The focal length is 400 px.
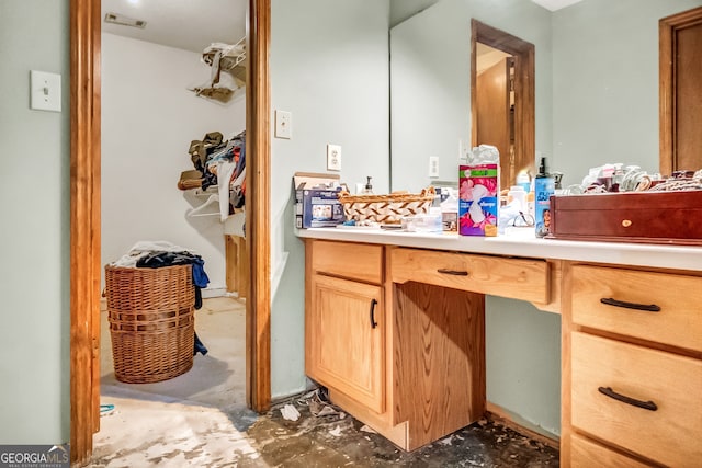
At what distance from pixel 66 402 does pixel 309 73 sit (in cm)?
156

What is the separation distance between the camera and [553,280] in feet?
3.06

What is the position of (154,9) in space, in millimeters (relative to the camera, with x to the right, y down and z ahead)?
(-1493, -1705, 3049)

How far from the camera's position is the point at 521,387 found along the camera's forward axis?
5.05 ft

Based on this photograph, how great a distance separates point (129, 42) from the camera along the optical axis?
356 centimetres

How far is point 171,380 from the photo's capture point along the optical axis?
6.74 ft

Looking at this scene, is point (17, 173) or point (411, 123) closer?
point (17, 173)

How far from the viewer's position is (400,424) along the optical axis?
1399 millimetres

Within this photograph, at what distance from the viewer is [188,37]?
357 centimetres

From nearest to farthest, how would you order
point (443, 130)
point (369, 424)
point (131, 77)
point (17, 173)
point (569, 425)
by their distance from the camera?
point (569, 425) < point (17, 173) < point (369, 424) < point (443, 130) < point (131, 77)

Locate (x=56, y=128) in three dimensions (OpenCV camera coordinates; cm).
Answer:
(-94, -33, 128)

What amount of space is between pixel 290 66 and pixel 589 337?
5.02 feet

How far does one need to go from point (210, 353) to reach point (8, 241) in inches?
56.9

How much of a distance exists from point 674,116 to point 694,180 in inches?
12.4

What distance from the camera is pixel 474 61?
5.69 ft

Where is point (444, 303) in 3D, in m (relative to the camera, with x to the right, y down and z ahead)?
(0.35, 0.26, 1.51)

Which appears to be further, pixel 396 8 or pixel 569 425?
pixel 396 8

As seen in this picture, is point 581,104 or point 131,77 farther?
point 131,77

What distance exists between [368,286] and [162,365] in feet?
4.24

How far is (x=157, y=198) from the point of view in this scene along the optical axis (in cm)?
372

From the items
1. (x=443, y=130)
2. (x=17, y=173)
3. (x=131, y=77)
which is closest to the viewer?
(x=17, y=173)

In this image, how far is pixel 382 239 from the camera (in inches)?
53.1

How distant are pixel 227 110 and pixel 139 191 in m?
1.16
